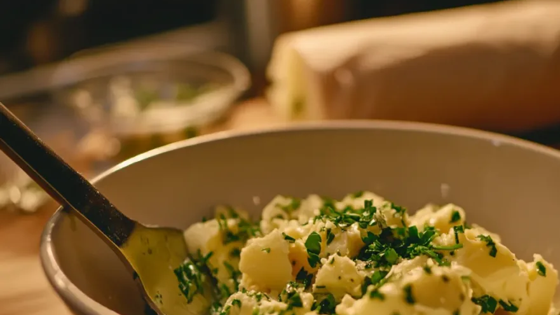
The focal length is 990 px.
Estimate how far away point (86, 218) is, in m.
0.315
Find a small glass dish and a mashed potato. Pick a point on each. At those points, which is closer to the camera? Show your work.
Small glass dish: at (149, 97), depth ≈ 57.8 cm
Mashed potato: at (361, 280), depth ≈ 30.8 cm
Depths: 30.8 < 57.8
Closer to the camera: mashed potato
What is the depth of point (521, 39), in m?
0.537
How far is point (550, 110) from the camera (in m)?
0.546
